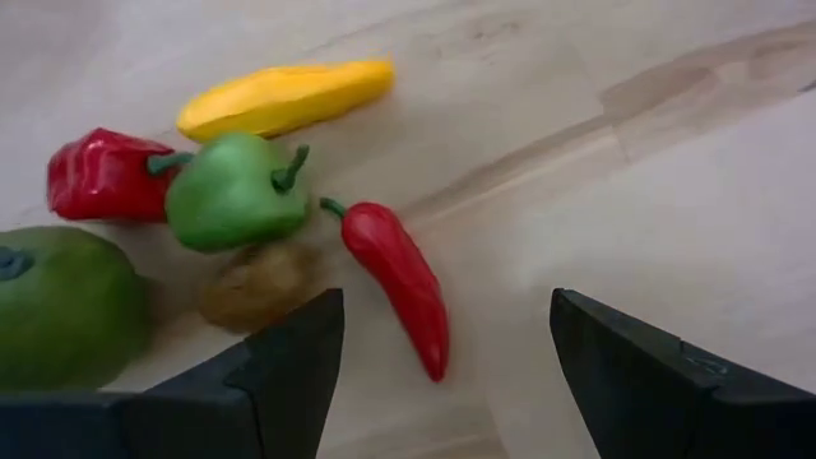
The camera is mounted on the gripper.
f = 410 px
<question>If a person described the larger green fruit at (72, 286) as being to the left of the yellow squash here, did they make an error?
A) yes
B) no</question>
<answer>B)</answer>
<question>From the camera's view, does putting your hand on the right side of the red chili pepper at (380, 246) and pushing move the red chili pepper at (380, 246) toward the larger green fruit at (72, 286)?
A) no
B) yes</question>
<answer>B)</answer>
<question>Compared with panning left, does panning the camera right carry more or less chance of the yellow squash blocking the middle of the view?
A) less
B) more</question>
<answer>A)</answer>
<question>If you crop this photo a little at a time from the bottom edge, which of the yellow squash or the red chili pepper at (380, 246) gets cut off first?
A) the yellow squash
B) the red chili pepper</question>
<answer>B)</answer>
